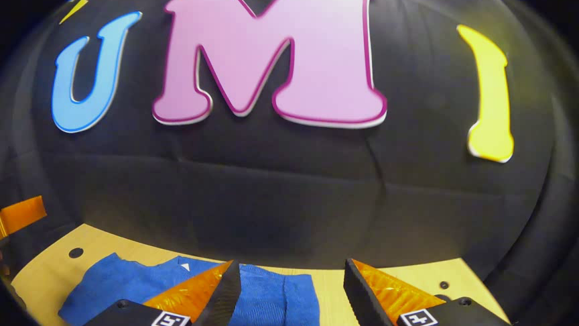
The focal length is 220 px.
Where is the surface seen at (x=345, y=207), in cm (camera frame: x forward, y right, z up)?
(32.9, 9.0, -8.0)

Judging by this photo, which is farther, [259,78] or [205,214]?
[205,214]

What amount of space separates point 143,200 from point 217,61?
13.19 inches

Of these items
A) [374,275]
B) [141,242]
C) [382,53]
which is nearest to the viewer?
[374,275]

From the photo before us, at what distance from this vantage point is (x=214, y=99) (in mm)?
292

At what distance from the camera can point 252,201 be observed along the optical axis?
0.341 metres

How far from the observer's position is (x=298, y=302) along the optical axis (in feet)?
0.928

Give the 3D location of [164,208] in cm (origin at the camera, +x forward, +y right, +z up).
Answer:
(36.7, -24.9, -9.7)

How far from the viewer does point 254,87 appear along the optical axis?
0.917ft

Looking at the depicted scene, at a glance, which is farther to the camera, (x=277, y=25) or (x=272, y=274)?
(x=272, y=274)

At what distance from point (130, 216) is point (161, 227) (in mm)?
98

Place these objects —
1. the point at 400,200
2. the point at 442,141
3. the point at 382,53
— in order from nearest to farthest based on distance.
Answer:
the point at 382,53, the point at 442,141, the point at 400,200

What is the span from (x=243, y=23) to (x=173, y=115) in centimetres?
19.5

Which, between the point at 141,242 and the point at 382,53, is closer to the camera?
the point at 382,53

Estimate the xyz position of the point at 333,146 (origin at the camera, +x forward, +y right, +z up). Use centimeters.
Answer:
(29.7, 6.1, 2.7)

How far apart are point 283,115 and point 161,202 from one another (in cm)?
30.0

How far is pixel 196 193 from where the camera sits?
0.347 metres

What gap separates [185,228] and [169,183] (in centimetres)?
11.1

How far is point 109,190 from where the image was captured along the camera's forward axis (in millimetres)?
368

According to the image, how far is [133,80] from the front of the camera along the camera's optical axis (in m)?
0.291

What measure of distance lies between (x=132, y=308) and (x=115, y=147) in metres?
0.415

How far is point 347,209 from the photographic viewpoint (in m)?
0.330

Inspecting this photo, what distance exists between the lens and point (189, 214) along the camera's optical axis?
364mm
